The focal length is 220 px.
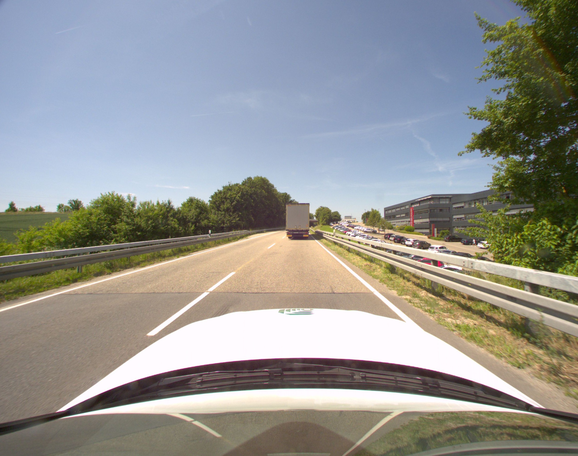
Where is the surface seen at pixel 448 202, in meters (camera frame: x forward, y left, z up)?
(76.64, -55.05, 8.31)

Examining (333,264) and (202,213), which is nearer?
(333,264)

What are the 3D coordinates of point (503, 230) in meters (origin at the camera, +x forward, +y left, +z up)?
(7.47, -7.28, -0.14)

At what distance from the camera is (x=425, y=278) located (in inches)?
181

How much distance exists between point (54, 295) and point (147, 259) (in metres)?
4.94

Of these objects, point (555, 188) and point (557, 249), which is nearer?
point (557, 249)

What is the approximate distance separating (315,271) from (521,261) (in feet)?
19.4

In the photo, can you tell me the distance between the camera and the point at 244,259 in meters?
10.3

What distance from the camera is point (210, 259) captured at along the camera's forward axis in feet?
34.6

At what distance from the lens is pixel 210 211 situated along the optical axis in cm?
4202

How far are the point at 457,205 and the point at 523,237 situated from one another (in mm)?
66748

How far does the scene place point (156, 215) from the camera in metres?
26.4

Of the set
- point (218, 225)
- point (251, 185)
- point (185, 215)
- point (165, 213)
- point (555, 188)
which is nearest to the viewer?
point (555, 188)

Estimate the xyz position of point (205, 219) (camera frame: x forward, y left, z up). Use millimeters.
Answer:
(37931, 15304, 1276)

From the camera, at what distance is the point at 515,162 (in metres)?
8.19

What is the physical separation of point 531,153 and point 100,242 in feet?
98.3

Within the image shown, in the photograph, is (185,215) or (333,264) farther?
(185,215)

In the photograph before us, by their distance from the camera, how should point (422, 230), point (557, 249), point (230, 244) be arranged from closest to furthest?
point (557, 249) < point (230, 244) < point (422, 230)

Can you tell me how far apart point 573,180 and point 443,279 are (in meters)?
5.73

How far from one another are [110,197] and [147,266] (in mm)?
21200

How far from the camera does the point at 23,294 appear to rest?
512 centimetres

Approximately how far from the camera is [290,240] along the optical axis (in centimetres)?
2369

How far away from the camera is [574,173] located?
5679 millimetres
